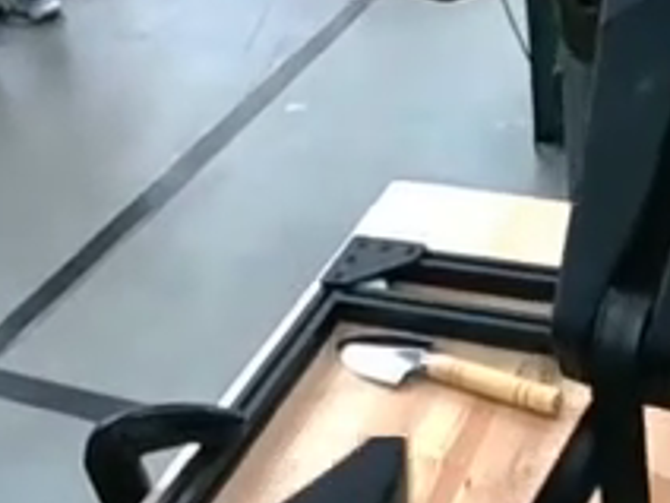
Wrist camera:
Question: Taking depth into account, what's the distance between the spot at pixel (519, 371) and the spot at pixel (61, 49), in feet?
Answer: About 10.7 feet.

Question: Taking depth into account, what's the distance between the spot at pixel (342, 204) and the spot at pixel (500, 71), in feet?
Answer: About 2.6 feet.

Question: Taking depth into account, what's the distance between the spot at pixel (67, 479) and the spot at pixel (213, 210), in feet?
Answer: About 3.0 feet.

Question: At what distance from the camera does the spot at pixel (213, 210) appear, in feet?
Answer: About 8.7 feet.

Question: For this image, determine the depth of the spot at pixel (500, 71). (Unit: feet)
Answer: About 9.9 feet.

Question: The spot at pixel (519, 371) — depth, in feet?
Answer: About 2.2 feet.

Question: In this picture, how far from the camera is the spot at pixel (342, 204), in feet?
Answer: About 8.4 feet.

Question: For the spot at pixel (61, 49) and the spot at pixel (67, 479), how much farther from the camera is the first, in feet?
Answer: About 5.7 feet.

